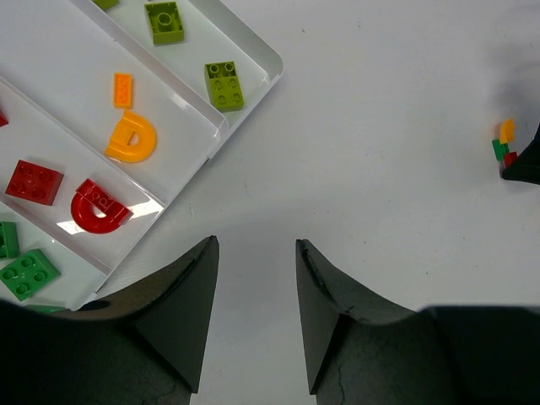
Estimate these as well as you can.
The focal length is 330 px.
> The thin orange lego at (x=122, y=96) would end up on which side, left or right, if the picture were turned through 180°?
right
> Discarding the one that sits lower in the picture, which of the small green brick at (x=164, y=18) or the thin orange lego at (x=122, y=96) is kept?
the small green brick
